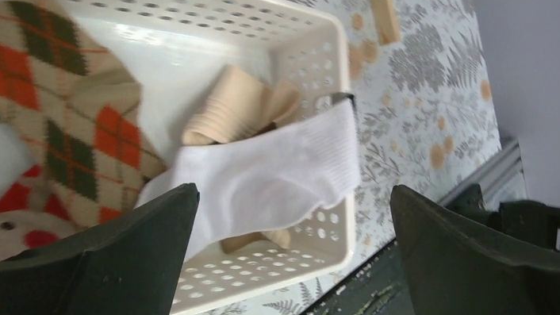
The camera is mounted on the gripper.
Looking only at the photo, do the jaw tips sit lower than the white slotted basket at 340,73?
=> Yes.
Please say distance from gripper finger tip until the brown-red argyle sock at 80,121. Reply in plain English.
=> About 16.3 centimetres from the brown-red argyle sock at 80,121.
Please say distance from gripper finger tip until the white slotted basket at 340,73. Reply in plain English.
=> About 16.2 centimetres from the white slotted basket at 340,73.
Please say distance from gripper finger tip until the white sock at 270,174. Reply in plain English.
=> About 12.7 centimetres from the white sock at 270,174.
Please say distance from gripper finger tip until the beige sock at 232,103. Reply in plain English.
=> About 16.0 centimetres from the beige sock at 232,103.
